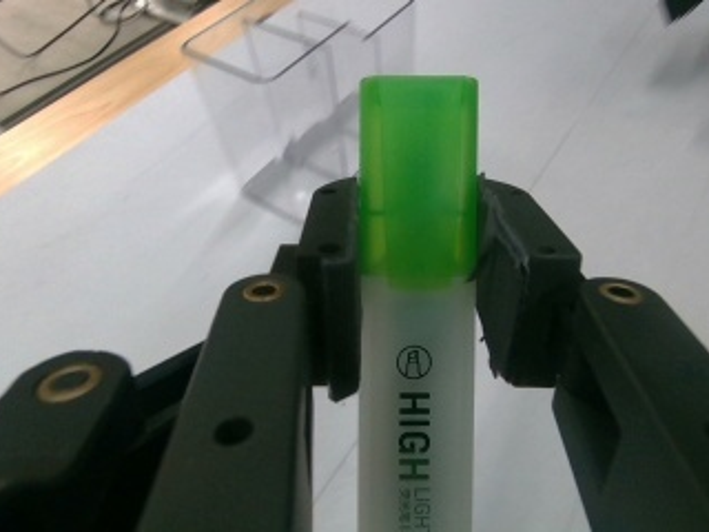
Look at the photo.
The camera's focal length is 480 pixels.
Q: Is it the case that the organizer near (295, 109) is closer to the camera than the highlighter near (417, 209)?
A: No
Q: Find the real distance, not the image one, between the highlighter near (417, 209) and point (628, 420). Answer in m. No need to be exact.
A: Approximately 0.06m
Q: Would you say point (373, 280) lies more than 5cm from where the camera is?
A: Yes
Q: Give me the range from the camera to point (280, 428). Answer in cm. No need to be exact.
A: Approximately 6cm
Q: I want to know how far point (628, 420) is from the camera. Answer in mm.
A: Approximately 61mm
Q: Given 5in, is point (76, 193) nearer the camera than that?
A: No
